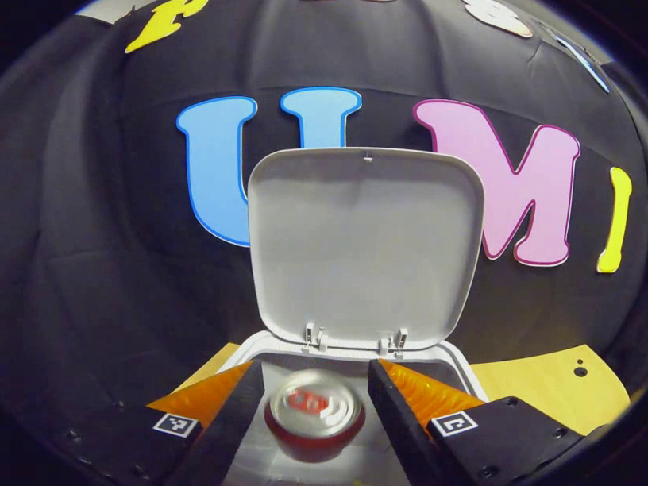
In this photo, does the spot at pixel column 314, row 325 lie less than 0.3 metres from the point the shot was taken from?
yes

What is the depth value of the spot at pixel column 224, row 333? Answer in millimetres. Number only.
568

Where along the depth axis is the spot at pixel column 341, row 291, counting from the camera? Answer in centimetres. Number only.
21.4

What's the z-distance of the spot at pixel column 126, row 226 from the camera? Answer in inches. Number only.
18.9

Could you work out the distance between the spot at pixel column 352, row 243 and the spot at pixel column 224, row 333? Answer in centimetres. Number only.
52.6

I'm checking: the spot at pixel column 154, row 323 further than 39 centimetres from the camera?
yes

